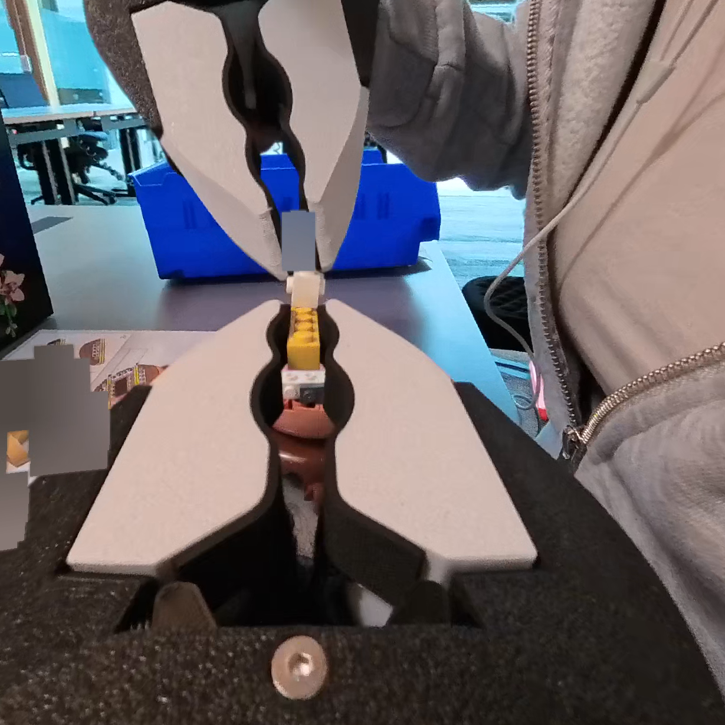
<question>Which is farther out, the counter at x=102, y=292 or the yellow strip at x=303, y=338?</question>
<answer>counter</answer>
